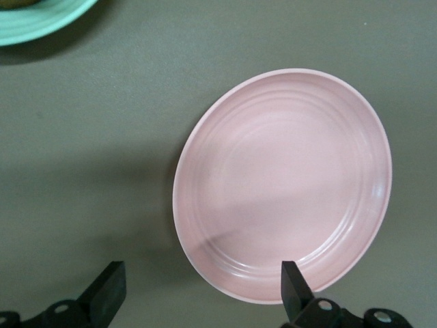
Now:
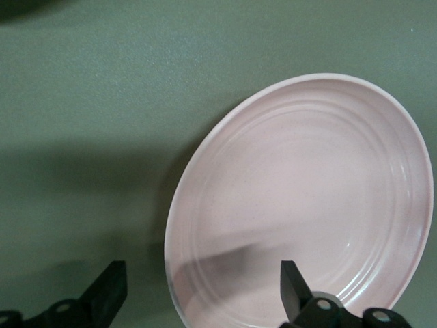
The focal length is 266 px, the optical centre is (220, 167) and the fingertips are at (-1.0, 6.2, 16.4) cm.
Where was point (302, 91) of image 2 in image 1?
[270, 84]
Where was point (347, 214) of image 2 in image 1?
[322, 181]
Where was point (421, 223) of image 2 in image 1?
[384, 183]
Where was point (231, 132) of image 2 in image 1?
[216, 121]
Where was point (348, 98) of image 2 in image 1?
[310, 85]
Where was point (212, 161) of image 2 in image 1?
[201, 151]
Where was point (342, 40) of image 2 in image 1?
[304, 39]
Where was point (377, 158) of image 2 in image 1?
[343, 133]
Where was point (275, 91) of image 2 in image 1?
[246, 87]
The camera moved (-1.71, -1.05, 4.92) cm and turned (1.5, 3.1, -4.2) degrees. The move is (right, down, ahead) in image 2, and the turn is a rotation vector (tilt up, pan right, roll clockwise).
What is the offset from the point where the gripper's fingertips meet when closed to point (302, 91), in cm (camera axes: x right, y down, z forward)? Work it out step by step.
In image 1: (270, 84)
Lens distortion: small
With the camera's turn undone = (270, 84) rotated by (-1.5, -3.1, 4.2) degrees = (260, 96)
Shift in x = 260 − 302 = -42 px
Pixels from centre = 260 − 220 = 40 px
Depth = (focal length × move right − pixels from centre × move ahead) / shift = (266 × (-1.71) − 40 × 4.92) / (-42) = (-454.86 − 196.8) / (-42) = -651.66 / (-42) = 15.5 cm
Right of the camera = (x − centre x) × depth / focal length = (302 − 220) × 15.5 / 266 = 4.8 cm
Down from the camera = (y − centre y) × depth / focal length = (91 − 167) × 15.5 / 266 = -4.4 cm
From the fingertips = (right, down, depth) − fingertips = (4.8, -4.4, 15.5) − (-1.0, 6.2, 16.4) = (5.8, -10.6, -0.9) cm
Is that point where the fingertips would close? no
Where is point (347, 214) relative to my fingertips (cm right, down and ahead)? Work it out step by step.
In image 1: (322, 181)
Lens distortion: small
With the camera's turn undone = (322, 181) rotated by (-1.5, -3.1, 4.2) degrees = (304, 194)
Shift in x = 304 − 347 = -43 px
Pixels from centre = 304 − 220 = 84 px
Depth = (focal length × move right − pixels from centre × move ahead) / shift = (266 × (-1.71) − 84 × 4.92) / (-43) = (-454.86 − 413.28) / (-43) = -868.14 / (-43) = 20.2 cm
Right of the camera = (x − centre x) × depth / focal length = (347 − 220) × 20.2 / 266 = 9.6 cm
Down from the camera = (y − centre y) × depth / focal length = (214 − 167) × 20.2 / 266 = 3.6 cm
From the fingertips = (right, down, depth) − fingertips = (9.6, 3.6, 20.2) − (-1.0, 6.2, 16.4) = (10.6, -2.6, 3.8) cm
Is that point where the fingertips would close? no
